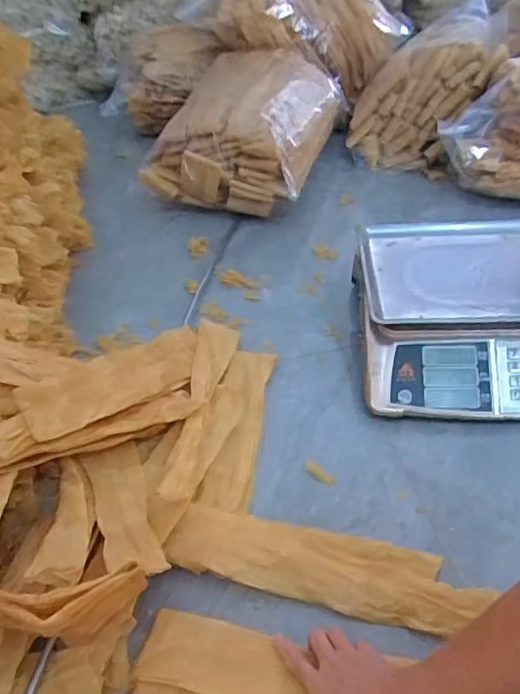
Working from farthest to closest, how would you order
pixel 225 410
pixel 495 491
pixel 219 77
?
pixel 219 77 → pixel 225 410 → pixel 495 491

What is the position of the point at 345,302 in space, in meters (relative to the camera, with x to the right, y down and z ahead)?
(0.147, -0.073, 1.033)

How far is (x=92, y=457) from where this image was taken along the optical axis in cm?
70.9

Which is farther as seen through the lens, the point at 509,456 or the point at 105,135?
the point at 105,135

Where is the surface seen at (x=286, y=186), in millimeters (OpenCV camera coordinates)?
(45, -288, 1104)

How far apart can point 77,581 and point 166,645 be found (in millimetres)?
116

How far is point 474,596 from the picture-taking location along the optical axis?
0.606m

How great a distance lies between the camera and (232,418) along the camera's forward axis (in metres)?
0.802

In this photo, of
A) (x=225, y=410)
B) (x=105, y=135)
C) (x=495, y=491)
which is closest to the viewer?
(x=495, y=491)

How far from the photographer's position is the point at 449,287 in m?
0.863

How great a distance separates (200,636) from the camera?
1.889 ft

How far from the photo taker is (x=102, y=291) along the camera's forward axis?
42.64 inches

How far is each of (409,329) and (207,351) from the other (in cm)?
29.1

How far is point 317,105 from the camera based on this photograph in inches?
48.93

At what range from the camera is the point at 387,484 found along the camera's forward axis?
73.7 centimetres

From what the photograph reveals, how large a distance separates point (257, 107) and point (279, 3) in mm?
296

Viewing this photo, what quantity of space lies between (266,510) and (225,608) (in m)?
0.129

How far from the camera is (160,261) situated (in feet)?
3.800

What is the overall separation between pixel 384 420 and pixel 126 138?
3.185 feet

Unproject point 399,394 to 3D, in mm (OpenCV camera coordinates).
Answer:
(187, 68, 790)

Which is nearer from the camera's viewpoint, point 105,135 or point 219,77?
point 219,77

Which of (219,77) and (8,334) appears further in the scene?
(219,77)

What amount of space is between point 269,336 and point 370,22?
87.4cm
